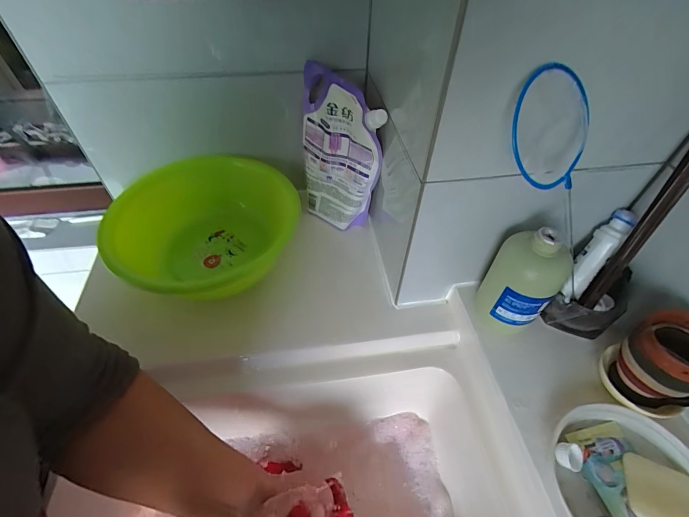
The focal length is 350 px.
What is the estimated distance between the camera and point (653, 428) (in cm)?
36.9

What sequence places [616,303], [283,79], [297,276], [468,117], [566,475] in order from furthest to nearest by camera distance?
[297,276], [283,79], [616,303], [566,475], [468,117]

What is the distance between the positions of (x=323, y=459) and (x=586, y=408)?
36.7cm

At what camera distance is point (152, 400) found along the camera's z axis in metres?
0.35

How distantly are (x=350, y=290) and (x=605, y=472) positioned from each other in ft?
1.70

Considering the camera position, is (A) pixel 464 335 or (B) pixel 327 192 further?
(B) pixel 327 192

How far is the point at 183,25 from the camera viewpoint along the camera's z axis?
1.495ft

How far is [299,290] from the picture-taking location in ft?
2.64

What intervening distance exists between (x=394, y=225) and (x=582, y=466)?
1.393 ft

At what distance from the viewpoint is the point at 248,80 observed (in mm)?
530

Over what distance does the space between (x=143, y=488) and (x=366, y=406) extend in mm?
299

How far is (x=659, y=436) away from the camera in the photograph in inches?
14.37

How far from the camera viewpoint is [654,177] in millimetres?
398

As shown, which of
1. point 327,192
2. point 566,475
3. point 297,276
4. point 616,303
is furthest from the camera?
point 297,276

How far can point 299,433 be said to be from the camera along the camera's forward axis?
544 millimetres

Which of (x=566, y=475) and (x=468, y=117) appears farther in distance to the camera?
(x=566, y=475)

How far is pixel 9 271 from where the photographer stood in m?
0.22

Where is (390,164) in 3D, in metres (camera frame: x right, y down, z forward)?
(0.072, -0.146, 0.545)

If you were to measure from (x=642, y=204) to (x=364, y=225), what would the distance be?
395 millimetres

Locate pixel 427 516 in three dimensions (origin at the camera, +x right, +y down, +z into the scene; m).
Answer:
(0.116, 0.359, 0.484)

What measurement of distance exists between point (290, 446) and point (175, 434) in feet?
0.76

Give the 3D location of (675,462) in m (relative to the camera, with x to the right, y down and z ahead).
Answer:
(0.336, 0.207, 0.353)
